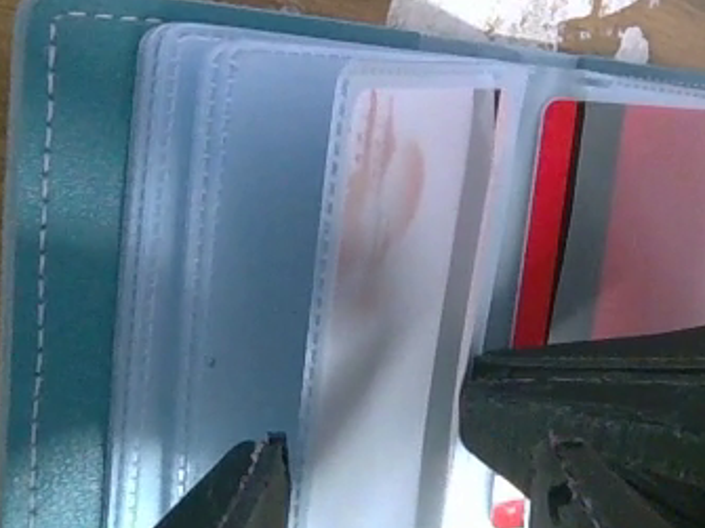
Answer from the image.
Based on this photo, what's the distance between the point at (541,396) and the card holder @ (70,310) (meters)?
0.071 meters
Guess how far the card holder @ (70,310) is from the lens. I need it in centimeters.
10.1 centimeters
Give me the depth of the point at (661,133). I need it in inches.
6.0 inches
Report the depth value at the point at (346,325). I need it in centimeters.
10.4 centimeters
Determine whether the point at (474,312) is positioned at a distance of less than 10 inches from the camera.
Yes
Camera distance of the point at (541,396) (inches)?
5.1 inches
